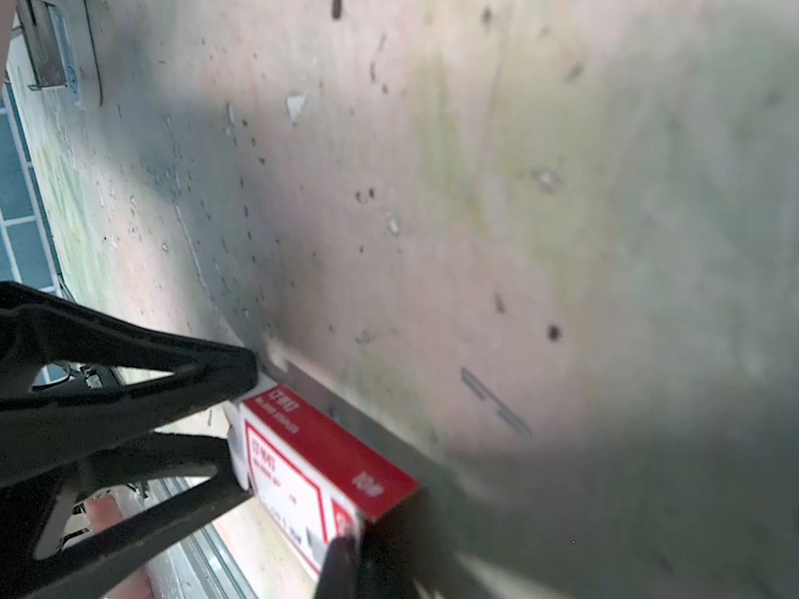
Question: What lateral offset separates the red-and-white box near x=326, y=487 from the gripper's fingertips in centimetres?
Answer: left: 0.3 centimetres

Question: How far ahead of the fingertips is the red-and-white box, measured along the gripper's pointing direction in centimetres?
Answer: 0.6 centimetres

